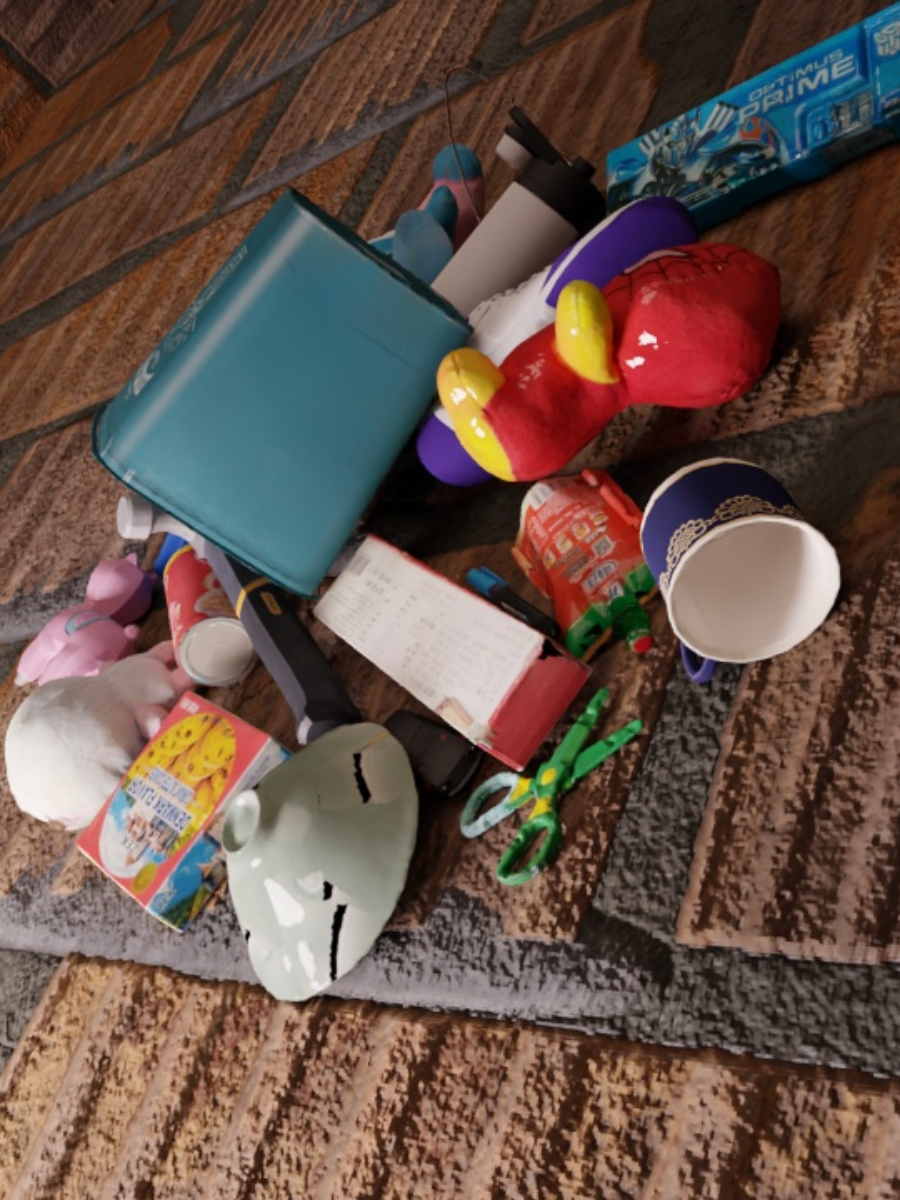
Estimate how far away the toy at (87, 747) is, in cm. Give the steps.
Opposite edges: (168, 641), (35, 819)
Physical size across the line of sight ≈ 17.6 cm
Apparent size = √((168 − 35)² + (819 − 641)²) = 222 px
Focal length ≈ 1530 px
Depth = focal length × physical size / apparent size = 1530 × 17.6 / 222 = 121.3 cm
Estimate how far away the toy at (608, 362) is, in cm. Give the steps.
Opposite edges: (451, 425), (781, 289)
Physical size across the line of sight ≈ 22.1 cm
Apparent size = √((781 − 451)² + (425 − 289)²) = 357 px
Depth = focal length × physical size / apparent size = 1530 × 22.1 / 357 = 94.7 cm
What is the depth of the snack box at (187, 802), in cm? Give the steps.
Opposite edges: (249, 724), (124, 892)
Physical size across the line of sight ≈ 14.8 cm
Apparent size = √((249 − 124)² + (892 − 724)²) = 209 px
Depth = focal length × physical size / apparent size = 1530 × 14.8 / 209 = 108.3 cm
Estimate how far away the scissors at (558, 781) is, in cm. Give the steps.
Opposite edges: (644, 723), (495, 872)
Physical size across the line of sight ≈ 11.8 cm
Apparent size = √((644 − 495)² + (872 − 723)²) = 211 px
Depth = focal length × physical size / apparent size = 1530 × 11.8 / 211 = 85.6 cm
